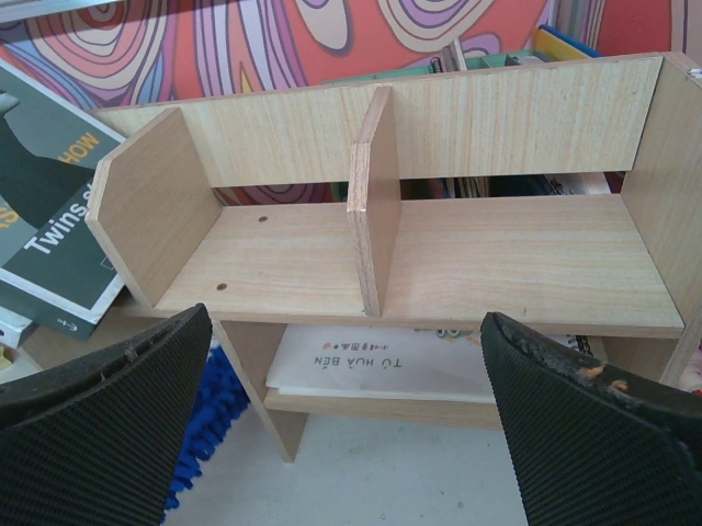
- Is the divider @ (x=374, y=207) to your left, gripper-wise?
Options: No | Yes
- No
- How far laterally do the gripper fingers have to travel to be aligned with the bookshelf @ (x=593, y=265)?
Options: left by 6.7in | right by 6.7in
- right by 6.7in
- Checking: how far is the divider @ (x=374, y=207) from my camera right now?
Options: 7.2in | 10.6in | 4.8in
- 10.6in
